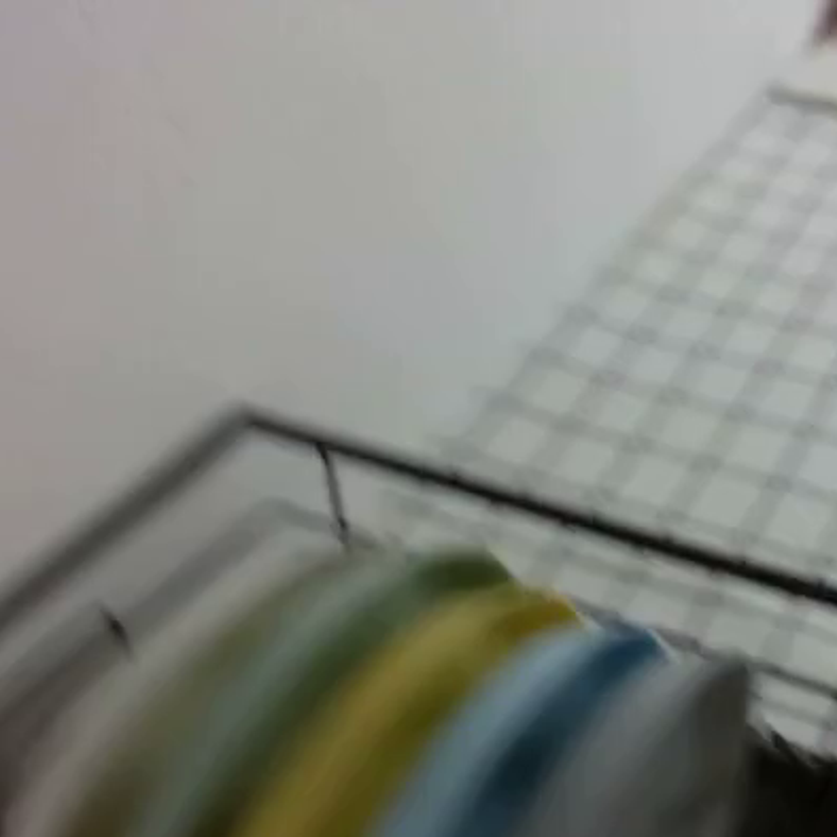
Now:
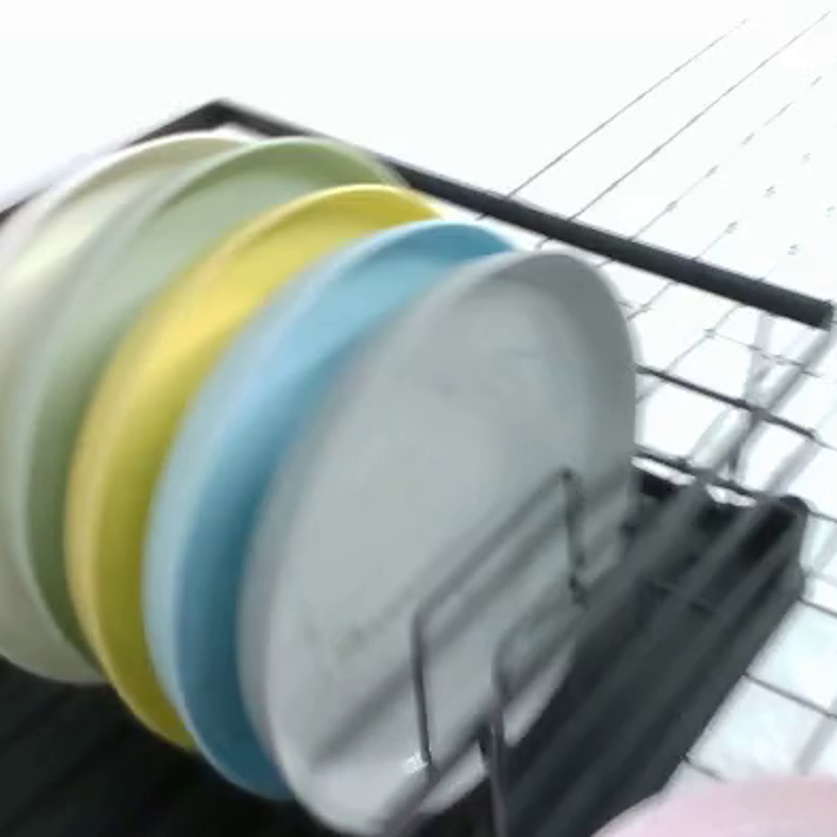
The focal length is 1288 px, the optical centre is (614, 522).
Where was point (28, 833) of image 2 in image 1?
out of view
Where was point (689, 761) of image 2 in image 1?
out of view
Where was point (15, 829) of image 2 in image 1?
out of view
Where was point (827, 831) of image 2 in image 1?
out of view
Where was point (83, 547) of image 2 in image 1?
out of view
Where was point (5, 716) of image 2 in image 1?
out of view
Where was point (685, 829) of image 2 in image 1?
out of view
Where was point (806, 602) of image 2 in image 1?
out of view
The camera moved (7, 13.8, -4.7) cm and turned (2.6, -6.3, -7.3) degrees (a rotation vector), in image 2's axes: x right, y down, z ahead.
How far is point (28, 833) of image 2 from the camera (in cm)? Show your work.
Same point in image 1: out of view, so can't triangulate
Estimated depth ~ 42.6 cm
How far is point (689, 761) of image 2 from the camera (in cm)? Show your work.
Same point in image 1: out of view, so can't triangulate
Estimated depth ~ 47.8 cm
